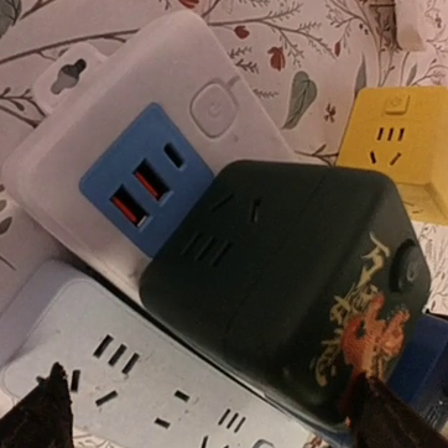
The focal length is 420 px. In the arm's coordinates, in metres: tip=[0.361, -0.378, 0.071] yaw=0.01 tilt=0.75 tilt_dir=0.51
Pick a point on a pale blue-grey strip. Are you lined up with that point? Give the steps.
Pale blue-grey strip: at (150, 379)
Going straight down, the gripper lands at: (130, 342)
Error right in the image ~ 0.006 m
Error up in the image ~ -0.016 m
Image right, in the arm's axes = (cos(yaw), sin(yaw)) = (cos(0.01), sin(0.01)) = (1.000, 0.010)
Image up, in the arm's axes = (-sin(yaw), cos(yaw)) = (-0.010, 1.000)
Move = error right * image right + error up * image up = 0.006 * (1.000, 0.010) + (-0.016) * (-0.010, 1.000) = (0.006, -0.016) m
New position = tip + move = (0.361, -0.378) + (0.006, -0.016) = (0.367, -0.394) m
Distance to move = sqrt(0.006**2 + (-0.016)**2) = 0.017 m
Lined up (within 0.02 m)? 0.017 < 0.02, so yes
